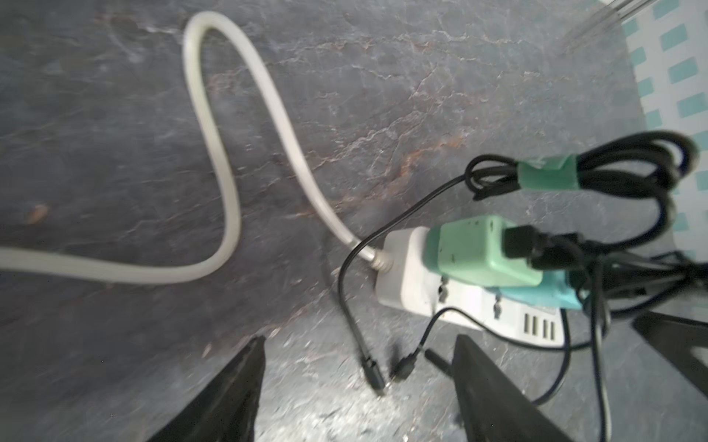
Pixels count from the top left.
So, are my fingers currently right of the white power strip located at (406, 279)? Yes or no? no
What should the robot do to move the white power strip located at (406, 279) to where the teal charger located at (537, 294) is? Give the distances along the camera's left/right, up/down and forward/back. right: 7.0 centimetres; down: 0.6 centimetres; back: 0.8 centimetres
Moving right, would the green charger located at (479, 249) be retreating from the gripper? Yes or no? yes
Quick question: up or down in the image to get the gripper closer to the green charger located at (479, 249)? up
